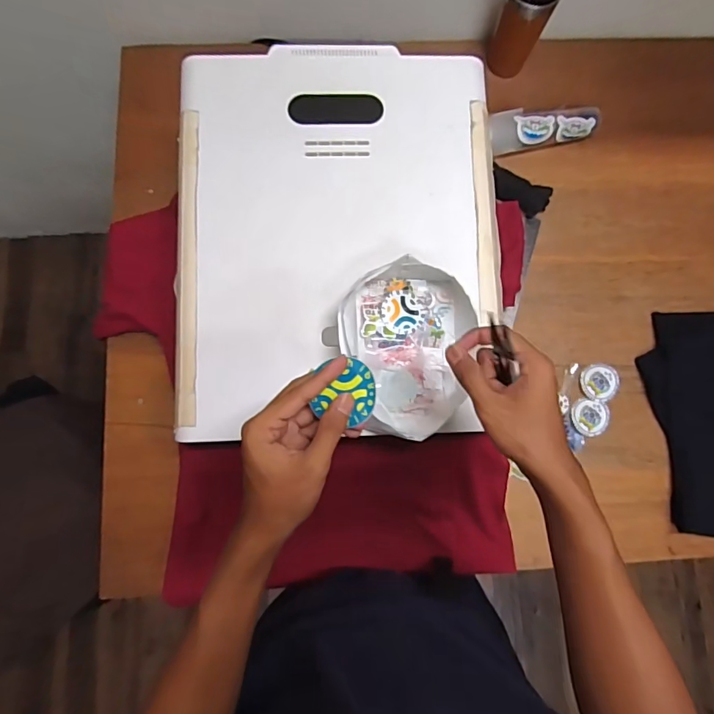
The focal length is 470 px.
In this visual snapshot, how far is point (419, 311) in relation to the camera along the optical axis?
1.890ft

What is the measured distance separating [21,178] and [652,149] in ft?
5.89

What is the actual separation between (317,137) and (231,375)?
0.33m

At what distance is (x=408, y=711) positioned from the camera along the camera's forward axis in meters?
0.31

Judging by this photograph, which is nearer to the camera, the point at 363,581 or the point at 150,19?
the point at 363,581

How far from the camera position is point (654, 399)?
72.7cm

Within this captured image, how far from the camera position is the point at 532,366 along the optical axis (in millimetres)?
386

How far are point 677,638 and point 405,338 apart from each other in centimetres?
154.8

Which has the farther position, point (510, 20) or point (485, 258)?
point (510, 20)

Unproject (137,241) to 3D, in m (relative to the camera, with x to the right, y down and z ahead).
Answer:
(-0.334, -0.175, 0.738)

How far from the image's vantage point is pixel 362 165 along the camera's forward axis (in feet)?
2.04

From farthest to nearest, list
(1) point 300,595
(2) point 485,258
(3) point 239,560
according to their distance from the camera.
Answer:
(2) point 485,258 > (1) point 300,595 > (3) point 239,560

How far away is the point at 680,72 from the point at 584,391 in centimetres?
63.1

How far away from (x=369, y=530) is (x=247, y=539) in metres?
0.38

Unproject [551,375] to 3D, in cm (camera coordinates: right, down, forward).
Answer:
(16.2, 1.6, 38.8)

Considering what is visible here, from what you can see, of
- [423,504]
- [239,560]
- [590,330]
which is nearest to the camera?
[239,560]

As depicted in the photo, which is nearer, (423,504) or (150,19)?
(423,504)

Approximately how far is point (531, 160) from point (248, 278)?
0.54 meters

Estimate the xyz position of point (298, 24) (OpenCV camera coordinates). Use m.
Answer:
(-0.109, -0.630, 0.922)

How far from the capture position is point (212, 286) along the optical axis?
0.59 metres

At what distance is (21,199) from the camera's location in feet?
5.29

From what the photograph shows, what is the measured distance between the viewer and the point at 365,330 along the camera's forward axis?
55.9 cm

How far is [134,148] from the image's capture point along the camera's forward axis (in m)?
0.80
